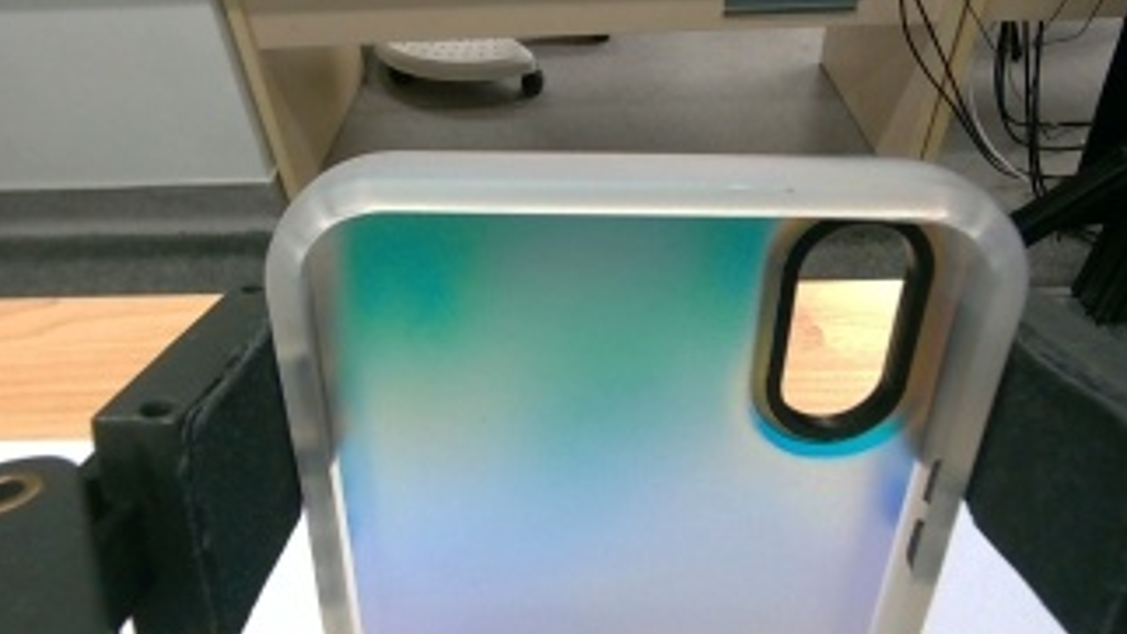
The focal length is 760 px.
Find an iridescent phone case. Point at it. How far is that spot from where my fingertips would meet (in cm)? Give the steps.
Where the fingertips would meet: pixel (614, 302), depth ≈ 11.2 cm
Iridescent phone case: pixel (589, 520), depth ≈ 8.5 cm
Forward = object depth - fingertip depth = 8.5 - 11.2 = -2.7 cm
Right of the fingertips ≈ -0.5 cm
Down from the fingertips ≈ 2.3 cm
Total distance = √(forward² + right² + down²) = √((-2.7)² + (-0.5)² + 2.3²) = 3.6 cm
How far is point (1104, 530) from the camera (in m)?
0.07
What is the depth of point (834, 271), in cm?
128.6
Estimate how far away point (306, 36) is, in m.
1.27
